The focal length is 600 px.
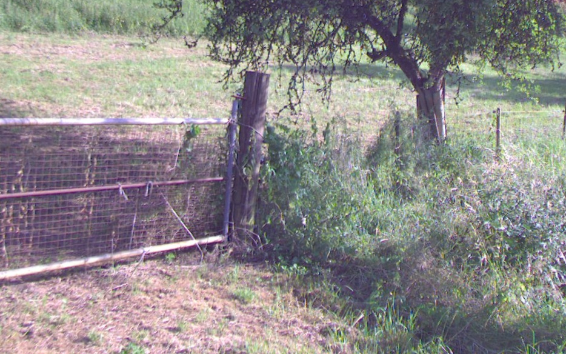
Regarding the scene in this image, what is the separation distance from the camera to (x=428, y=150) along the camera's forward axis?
29.8 feet

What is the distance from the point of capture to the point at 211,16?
7606mm

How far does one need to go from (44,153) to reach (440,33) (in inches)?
234

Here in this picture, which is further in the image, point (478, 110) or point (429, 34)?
point (478, 110)

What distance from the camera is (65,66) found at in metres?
17.4

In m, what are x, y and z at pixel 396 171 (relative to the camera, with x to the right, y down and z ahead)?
(1.40, -0.07, 7.46)

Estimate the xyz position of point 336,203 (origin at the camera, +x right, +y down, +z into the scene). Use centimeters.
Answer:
(55, 25, 621)

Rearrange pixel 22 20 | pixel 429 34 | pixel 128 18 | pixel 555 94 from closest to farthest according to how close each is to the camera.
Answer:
pixel 429 34 → pixel 555 94 → pixel 22 20 → pixel 128 18

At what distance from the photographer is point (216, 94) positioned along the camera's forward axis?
16133mm

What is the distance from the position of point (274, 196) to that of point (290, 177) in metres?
0.33

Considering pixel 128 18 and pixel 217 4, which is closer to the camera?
pixel 217 4

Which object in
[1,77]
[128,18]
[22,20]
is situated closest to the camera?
[1,77]

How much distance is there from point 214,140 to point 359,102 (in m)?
12.1

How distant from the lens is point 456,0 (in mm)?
7028

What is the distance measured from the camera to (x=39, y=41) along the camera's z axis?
20.3 m

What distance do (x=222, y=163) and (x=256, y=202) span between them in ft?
2.06

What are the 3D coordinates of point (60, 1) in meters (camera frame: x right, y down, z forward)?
(-9.36, -7.08, 24.80)

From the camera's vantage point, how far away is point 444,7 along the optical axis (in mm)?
6802

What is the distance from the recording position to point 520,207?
5.47 m

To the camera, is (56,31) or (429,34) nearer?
(429,34)

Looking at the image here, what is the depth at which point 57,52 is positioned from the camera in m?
19.5

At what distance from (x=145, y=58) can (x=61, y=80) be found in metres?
5.71

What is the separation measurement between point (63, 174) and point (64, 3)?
19.3m
